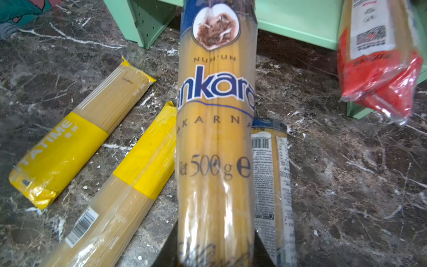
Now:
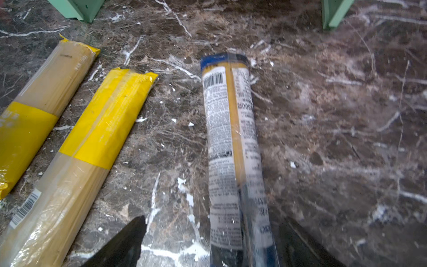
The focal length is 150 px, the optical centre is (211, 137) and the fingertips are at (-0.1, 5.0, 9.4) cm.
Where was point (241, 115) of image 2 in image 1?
[282, 183]
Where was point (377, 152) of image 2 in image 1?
[383, 238]
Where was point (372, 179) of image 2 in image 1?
[378, 261]
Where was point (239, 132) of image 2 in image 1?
[281, 199]
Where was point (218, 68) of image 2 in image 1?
[265, 133]
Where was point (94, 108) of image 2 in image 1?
[151, 140]
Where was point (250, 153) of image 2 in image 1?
[289, 220]
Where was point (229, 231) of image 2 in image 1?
out of view
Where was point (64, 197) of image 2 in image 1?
[120, 224]
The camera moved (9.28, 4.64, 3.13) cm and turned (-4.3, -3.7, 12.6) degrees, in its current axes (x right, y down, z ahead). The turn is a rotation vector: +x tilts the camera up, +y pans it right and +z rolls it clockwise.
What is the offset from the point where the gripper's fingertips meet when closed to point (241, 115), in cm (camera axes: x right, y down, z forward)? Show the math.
Same point in image 1: (282, 183)
Lens distortion: small
With the camera's turn undone = (282, 183) rotated by (4.3, 3.7, -12.6) degrees = (300, 155)
Shift in x = 300 − 241 = 59 px
Pixels from centre = 300 − 211 = 89 px
Depth = (focal length × move right − pixels from centre × move ahead) ÷ shift = (150 × 9.28 − 89 × 3.13) ÷ 59 = (1392 − 278.57) ÷ 59 = 1113.43 ÷ 59 = 18.9 cm
Right of the camera ≈ 3.7 cm
Down from the camera ≈ -2.6 cm
Offset = (right, down, depth) − fingertips = (3.7, -2.6, 18.9) − (-0.1, 5.0, 9.4) = (3.8, -7.6, 9.5) cm
Between the fingers? no
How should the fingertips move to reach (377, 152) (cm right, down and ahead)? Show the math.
Same point in image 1: (383, 238)
Lens distortion: small
With the camera's turn undone = (383, 238) rotated by (4.3, 3.7, -12.6) degrees = (418, 188)
Shift in x = 418 − 377 = 41 px
Pixels from centre = 418 − 211 = 207 px
Depth = (focal length × move right − pixels from centre × move ahead) ÷ shift = (150 × 9.28 − 207 × 3.13) ÷ 41 = (1392 − 647.91) ÷ 41 = 744.09 ÷ 41 = 18.1 cm
Right of the camera ≈ 20.1 cm
Down from the camera ≈ 1.6 cm
Offset = (right, down, depth) − fingertips = (20.1, 1.6, 18.1) − (-0.1, 5.0, 9.4) = (20.2, -3.4, 8.7) cm
Between the fingers? no
